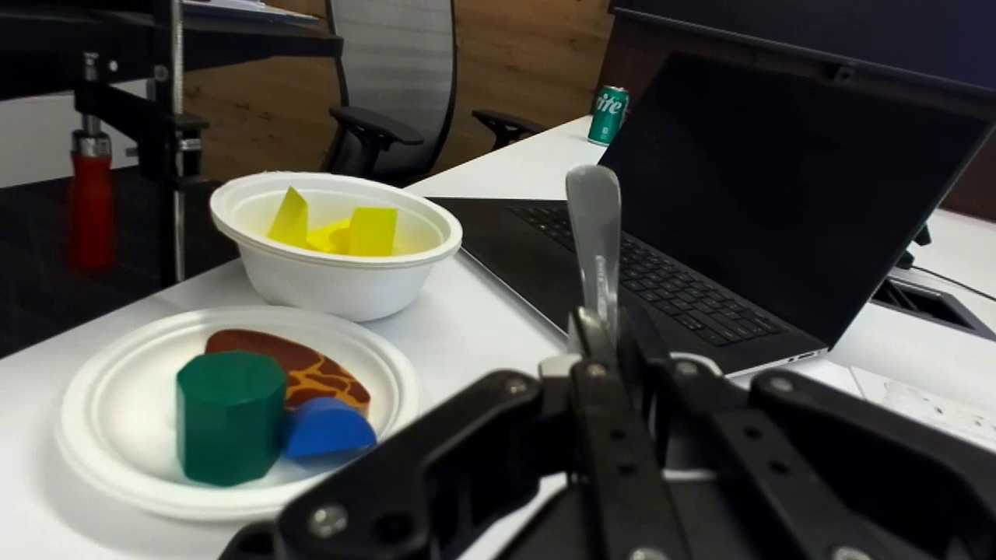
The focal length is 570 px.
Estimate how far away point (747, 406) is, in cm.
11.2
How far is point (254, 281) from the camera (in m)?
0.34
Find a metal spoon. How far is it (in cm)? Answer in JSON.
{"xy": [593, 183], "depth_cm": 18.2}
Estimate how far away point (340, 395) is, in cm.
27.4
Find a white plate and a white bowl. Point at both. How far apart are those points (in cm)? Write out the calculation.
White plate: at (115, 426), depth ≈ 23.7 cm
White bowl: at (361, 288), depth ≈ 32.6 cm
Offset across the image ≈ 9.8 cm
Depth offset = 32.6 − 23.7 = 8.9 cm
Straight-line distance = √(offset across the image² + depth offset²) = √(9.8² + 8.9²) = 13.2 cm
